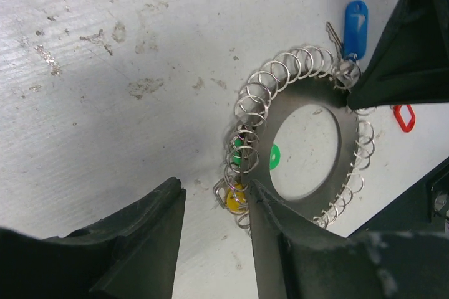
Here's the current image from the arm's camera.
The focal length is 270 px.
Should someone push the red tag at pixel (404, 113) leftward, as the camera sees it, to bring it within the gripper's reach?
yes
Pushing it away from the image centre, which direction does the red tag at pixel (404, 113) go: right or left?
right
To drag the blue tag at pixel (356, 15) away from the centre of the photo, which way should it be pulled, left or right?
right
